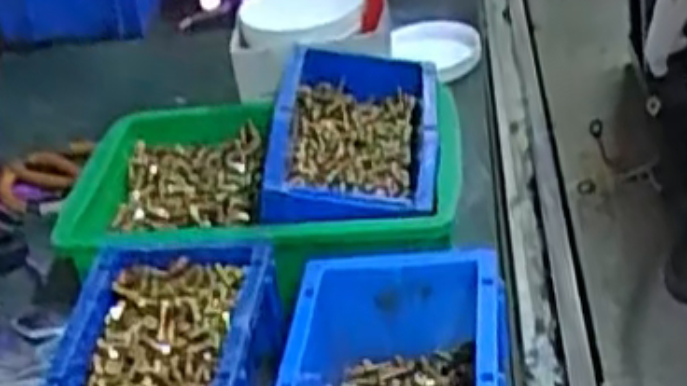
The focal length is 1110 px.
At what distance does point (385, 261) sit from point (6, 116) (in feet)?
1.890

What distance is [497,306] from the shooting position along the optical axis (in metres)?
0.602

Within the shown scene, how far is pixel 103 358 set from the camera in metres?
0.595

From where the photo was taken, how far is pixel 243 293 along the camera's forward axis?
0.627 m

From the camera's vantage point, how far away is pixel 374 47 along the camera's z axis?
0.814m

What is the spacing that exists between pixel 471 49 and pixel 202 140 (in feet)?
0.953

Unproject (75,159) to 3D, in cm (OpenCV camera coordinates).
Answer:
(-20.3, -2.5, 85.8)

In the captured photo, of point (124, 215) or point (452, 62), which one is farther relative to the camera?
point (452, 62)

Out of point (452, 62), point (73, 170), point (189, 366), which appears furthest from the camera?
point (452, 62)

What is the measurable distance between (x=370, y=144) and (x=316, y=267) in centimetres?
14.8

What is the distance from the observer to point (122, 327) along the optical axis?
2.009 feet

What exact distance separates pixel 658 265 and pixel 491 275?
0.155 metres

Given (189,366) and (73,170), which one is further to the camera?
(73,170)

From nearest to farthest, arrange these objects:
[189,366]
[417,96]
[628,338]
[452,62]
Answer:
[189,366] < [628,338] < [417,96] < [452,62]

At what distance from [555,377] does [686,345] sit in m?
0.081

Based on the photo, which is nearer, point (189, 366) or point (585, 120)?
point (189, 366)

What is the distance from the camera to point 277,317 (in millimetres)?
631

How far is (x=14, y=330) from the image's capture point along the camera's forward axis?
0.677 metres

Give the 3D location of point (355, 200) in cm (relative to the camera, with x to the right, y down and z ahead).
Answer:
(0.7, 0.4, 66.1)

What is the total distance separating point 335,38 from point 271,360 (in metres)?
0.296

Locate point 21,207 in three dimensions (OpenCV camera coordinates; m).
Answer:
(-0.239, 0.011, 0.841)

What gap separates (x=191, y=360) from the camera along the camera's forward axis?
23.33 inches

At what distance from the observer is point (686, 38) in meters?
0.633
